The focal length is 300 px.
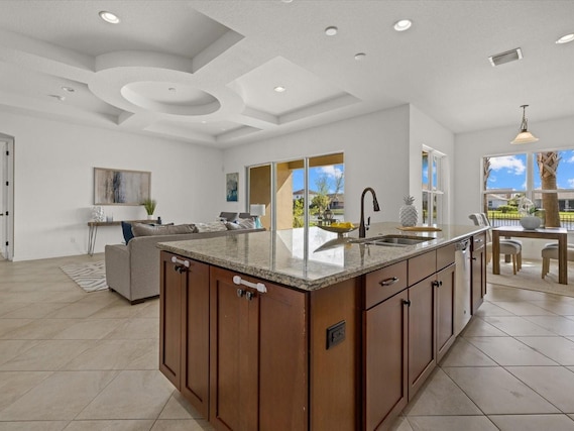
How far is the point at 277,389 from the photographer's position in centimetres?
102

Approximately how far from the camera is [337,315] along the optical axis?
1043 mm

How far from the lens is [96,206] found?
654cm

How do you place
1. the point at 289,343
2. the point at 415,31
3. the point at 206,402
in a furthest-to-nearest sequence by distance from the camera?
the point at 415,31, the point at 206,402, the point at 289,343

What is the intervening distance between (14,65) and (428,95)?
18.8 ft

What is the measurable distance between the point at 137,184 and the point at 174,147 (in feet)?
4.43

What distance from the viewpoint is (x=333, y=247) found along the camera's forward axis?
161 centimetres

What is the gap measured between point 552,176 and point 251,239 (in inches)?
263

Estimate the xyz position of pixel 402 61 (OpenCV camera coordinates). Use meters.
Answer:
(1.32, -1.77, 3.40)

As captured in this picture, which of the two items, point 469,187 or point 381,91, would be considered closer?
point 381,91

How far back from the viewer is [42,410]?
5.21ft

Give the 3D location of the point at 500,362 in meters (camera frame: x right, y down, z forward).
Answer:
(1.49, 1.02, 2.06)

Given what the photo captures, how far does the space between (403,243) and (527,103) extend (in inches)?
170

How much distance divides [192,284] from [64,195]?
6348 millimetres

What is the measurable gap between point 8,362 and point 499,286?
200 inches

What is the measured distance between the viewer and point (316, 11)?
252 cm

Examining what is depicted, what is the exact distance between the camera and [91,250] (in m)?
6.55

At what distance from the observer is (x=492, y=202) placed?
254 inches

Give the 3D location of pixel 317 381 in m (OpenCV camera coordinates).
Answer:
(0.10, 0.54, 0.96)

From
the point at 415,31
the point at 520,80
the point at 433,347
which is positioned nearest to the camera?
the point at 433,347

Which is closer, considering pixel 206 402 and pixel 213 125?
pixel 206 402

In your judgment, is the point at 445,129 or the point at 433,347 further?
the point at 445,129

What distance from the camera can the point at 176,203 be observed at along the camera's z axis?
7870 mm
